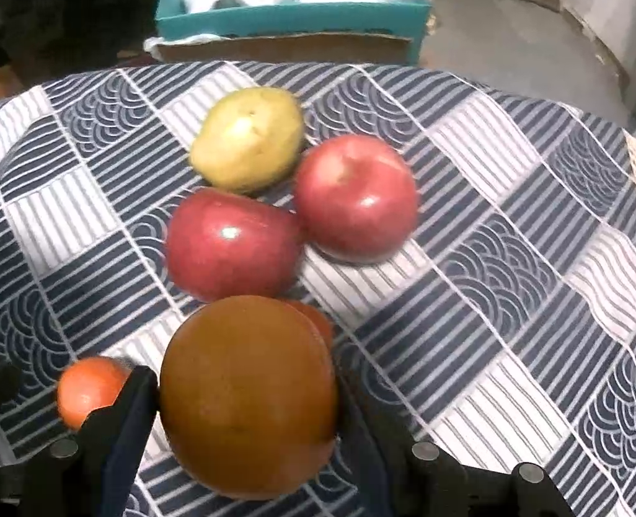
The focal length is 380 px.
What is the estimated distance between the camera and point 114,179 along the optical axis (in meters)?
0.249

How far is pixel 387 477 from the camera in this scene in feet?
0.224

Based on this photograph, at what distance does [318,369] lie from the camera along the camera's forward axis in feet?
0.290

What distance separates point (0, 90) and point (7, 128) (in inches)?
25.07

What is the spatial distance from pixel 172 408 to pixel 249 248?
9.9 cm

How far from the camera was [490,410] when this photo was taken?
19.7 cm

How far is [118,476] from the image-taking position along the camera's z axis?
0.211 ft

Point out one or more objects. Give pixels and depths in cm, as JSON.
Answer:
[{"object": "yellow pear", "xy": [248, 140], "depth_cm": 20.7}, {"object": "patterned tablecloth", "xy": [477, 264], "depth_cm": 23.9}]

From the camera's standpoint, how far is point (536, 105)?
278 millimetres

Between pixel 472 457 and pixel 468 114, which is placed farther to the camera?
pixel 468 114

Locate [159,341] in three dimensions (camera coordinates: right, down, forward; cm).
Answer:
(-9.3, 4.9, 20.7)

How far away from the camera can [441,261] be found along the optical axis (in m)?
0.240

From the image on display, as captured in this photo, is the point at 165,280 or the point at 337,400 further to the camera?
the point at 165,280

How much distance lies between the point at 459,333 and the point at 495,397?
1.79 inches

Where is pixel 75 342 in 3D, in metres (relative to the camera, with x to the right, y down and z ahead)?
(-0.148, 0.052, 0.198)

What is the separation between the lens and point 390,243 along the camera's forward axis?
19.9cm

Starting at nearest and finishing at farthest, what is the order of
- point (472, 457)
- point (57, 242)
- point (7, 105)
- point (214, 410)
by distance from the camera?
point (214, 410) → point (472, 457) → point (57, 242) → point (7, 105)

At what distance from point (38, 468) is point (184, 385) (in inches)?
1.60
